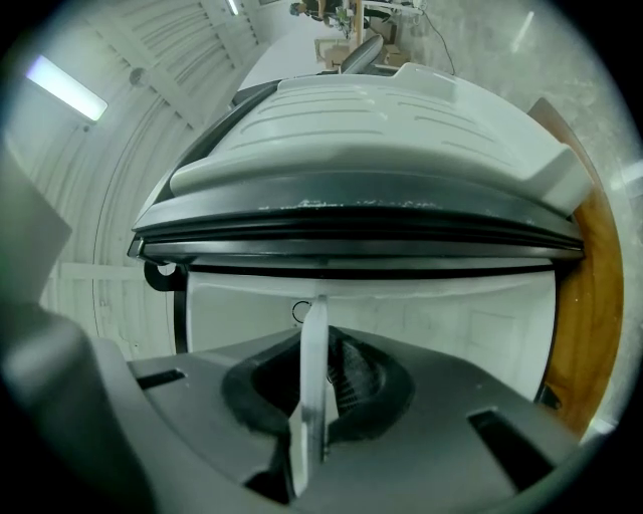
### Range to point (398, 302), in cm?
Roughly 28.9 centimeters from the viewpoint.

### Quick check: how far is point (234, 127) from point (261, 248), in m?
approx 0.163 meters

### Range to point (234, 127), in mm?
Estimated at 130 millimeters.

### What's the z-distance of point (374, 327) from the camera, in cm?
Close to 28.6 centimeters.

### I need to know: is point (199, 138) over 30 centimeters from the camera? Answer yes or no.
No.

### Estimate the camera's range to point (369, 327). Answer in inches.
I'd estimate 11.3 inches.

